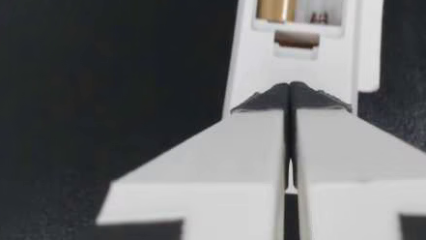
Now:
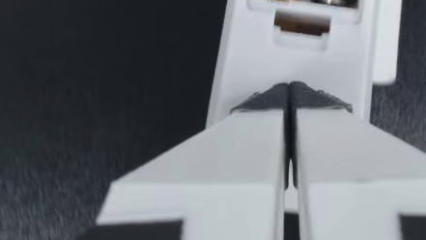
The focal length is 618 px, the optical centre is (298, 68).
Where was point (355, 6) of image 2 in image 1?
[340, 24]
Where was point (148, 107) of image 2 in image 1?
[175, 118]
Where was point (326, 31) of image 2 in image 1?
[317, 45]
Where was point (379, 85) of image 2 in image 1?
[364, 92]
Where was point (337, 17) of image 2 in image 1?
[325, 34]
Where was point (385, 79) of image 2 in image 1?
[370, 86]
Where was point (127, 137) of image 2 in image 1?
[158, 143]
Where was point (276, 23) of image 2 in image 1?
[275, 40]
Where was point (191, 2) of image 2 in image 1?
[209, 31]
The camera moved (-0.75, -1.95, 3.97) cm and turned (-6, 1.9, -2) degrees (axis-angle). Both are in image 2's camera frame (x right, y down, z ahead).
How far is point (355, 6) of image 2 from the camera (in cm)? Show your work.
Match in image 1: (340, 24)
Lens distortion: small
Corrected for the turn = (340, 24) rotated by (6, -1.9, 2) degrees = (323, -40)
Shift in y = -40 - 6 = -46 px
Pixels from centre = -40 - 68 = -108 px
Depth = (focal length * move down - pixels from centre * move ahead) / shift = (618 * (-1.95) - (-108) * 3.97) / (-46) = (-1205.1 - (-428.76)) / (-46) = -776.34 / (-46) = 16.9 cm
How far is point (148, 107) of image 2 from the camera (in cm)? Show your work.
Match in image 1: (175, 118)
Lens distortion: small
Corrected for the turn = (175, 118) rotated by (6, -1.9, 2) degrees = (153, 49)
Shift in y = 49 - 107 = -58 px
Pixels from centre = 49 - 68 = -19 px
Depth = (focal length * move down - pixels from centre * move ahead) / shift = (618 * (-1.95) - (-19) * 3.97) / (-58) = (-1205.1 - (-75.43)) / (-58) = -1129.67 / (-58) = 19.5 cm
